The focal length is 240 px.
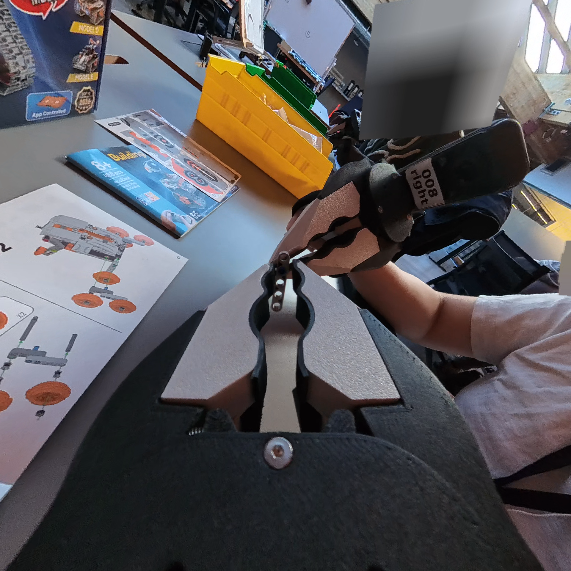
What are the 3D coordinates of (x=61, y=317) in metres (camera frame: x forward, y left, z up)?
(0.154, 0.144, -0.021)

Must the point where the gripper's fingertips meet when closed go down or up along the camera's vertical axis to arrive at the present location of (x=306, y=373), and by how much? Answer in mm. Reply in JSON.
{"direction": "down", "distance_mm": 40}

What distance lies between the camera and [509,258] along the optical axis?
1446 mm

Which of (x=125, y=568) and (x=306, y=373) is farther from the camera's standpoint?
(x=306, y=373)

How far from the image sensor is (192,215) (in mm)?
287

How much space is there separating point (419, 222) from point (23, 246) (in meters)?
1.280

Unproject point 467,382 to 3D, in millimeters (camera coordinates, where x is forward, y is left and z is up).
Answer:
(1779, -1350, -719)

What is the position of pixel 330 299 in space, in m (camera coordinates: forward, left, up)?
(0.101, -0.019, -0.006)

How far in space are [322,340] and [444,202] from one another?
0.620 feet

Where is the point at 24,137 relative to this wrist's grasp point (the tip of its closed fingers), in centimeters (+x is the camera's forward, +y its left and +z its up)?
(6.7, 23.8, 12.2)

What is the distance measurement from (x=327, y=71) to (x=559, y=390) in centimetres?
402.9

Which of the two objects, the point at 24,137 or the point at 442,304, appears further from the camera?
the point at 442,304

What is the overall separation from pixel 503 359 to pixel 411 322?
0.413 ft

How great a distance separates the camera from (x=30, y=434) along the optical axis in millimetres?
117

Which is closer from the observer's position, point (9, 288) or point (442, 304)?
point (9, 288)

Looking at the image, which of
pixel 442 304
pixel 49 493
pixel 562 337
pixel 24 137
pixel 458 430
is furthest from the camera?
pixel 442 304

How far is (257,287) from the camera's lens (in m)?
0.109

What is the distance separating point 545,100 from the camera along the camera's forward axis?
4.680 m

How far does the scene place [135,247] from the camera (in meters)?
0.220

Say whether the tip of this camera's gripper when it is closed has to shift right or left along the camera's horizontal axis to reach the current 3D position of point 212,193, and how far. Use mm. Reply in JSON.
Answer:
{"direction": "left", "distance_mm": 103}

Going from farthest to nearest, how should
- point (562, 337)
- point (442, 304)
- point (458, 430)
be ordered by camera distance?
point (442, 304)
point (562, 337)
point (458, 430)

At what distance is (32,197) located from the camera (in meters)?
0.190

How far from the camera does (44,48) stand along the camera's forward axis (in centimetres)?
20.1

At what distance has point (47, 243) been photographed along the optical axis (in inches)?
6.94

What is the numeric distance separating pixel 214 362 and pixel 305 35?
4101 millimetres

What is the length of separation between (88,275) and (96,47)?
0.251 metres

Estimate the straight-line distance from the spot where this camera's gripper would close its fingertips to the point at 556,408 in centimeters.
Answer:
34.7
